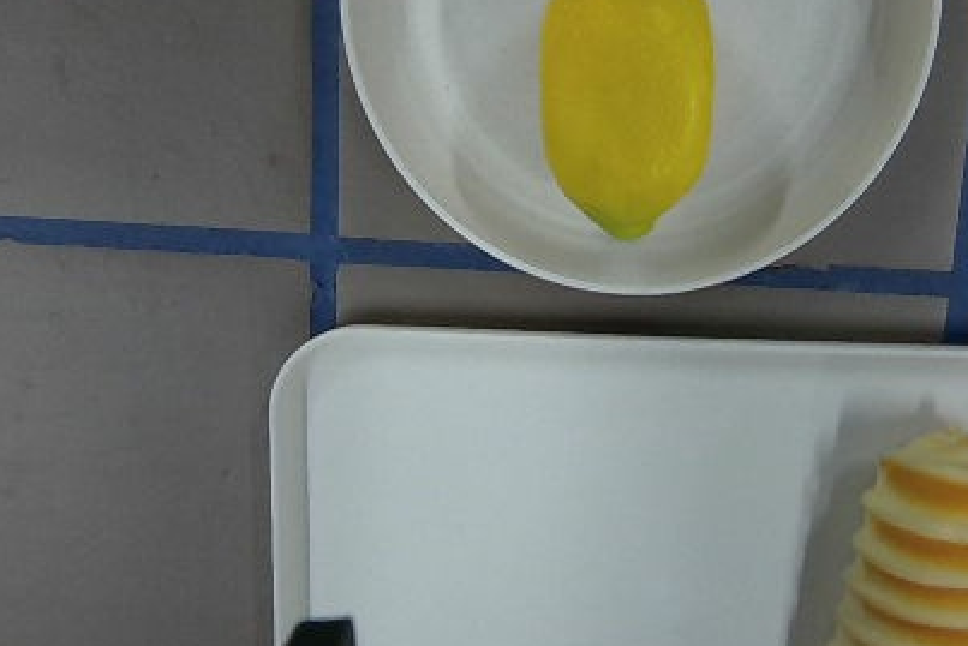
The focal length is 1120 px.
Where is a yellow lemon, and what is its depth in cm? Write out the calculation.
Position in the image: (628, 54)
Edges: (541, 90), (712, 90)
Span in the image = 712 - 541 = 171 px
Actual span ≈ 5.3 cm
Depth = focal length × actual span / span in the image = 1120 × 5.3 / 171 = 34.7 cm
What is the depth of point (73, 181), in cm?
40.2
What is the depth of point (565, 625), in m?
0.442
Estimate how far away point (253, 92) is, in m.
0.396
